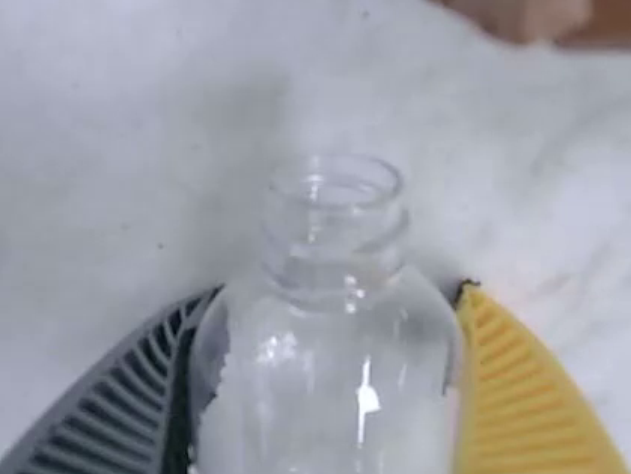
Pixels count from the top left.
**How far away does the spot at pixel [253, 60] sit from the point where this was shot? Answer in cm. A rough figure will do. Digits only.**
11

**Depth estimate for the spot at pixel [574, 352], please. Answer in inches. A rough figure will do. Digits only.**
5

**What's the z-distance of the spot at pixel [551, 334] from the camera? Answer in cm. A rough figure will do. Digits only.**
13

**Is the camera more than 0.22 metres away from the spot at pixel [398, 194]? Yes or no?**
no

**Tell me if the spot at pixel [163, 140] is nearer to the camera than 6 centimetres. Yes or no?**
no

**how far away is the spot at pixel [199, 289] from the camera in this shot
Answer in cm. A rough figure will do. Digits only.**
12

